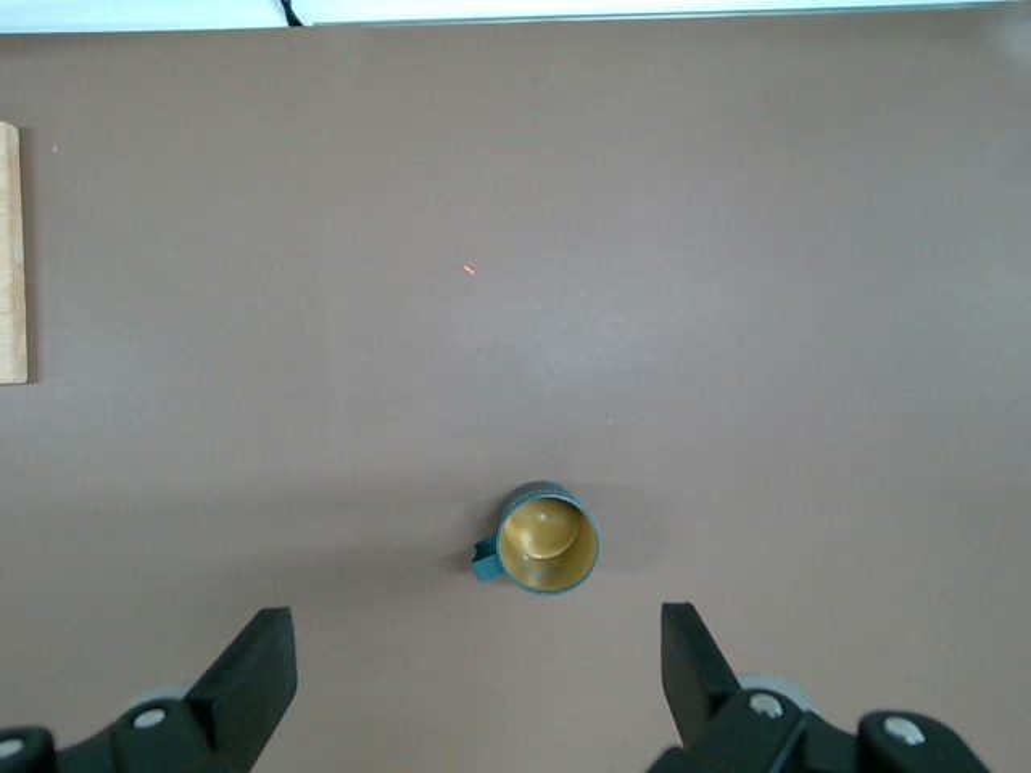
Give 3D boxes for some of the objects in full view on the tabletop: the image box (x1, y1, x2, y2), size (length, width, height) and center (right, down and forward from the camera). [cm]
- blue mug: [472, 482, 601, 594], [9.6, 9.0, 8.2], [2.4, 13.1, 54.4] cm

